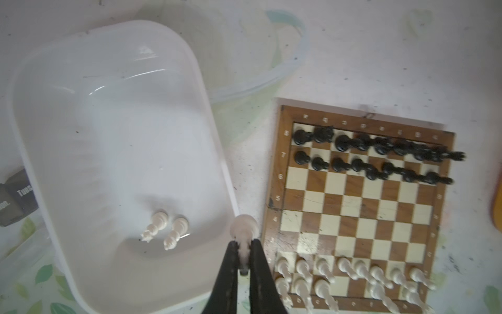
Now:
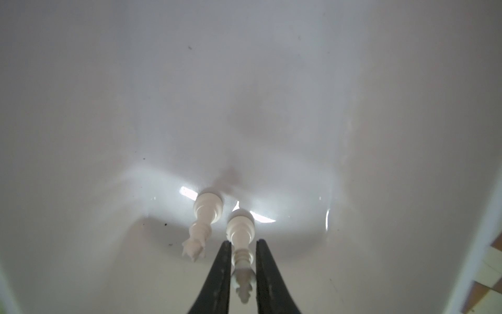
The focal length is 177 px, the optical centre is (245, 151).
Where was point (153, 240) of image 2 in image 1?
[133, 252]
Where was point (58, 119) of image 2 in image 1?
[76, 195]
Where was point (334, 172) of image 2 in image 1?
[218, 180]
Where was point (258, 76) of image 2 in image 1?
[166, 148]
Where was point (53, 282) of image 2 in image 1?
[82, 267]
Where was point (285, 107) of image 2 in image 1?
[183, 157]
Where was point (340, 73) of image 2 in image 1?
[202, 135]
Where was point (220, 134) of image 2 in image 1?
[155, 179]
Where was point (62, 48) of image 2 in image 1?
[74, 166]
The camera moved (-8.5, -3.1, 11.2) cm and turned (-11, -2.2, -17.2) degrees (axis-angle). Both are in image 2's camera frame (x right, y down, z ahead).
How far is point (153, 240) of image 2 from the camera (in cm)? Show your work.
Same point in image 1: (133, 252)
Lens distortion: small, but non-square pixels can throw off triangulation
Depth: about 12.8 cm
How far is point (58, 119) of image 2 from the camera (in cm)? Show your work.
Same point in image 1: (76, 195)
Lens distortion: small
With the camera's turn undone = (76, 195) rotated by (11, 2.2, 17.2) degrees = (89, 111)
Disparity in x = 89 - 58 = 31 px
Pixels from centre = 89 - 245 = -156 px
Depth = (focal length * move right - pixels from centre * move ahead) / disparity = (177 * (-8.5) - (-156) * 11.2) / 31 = (-1504.5 - (-1747.2)) / 31 = 242.7 / 31 = 7.8 cm
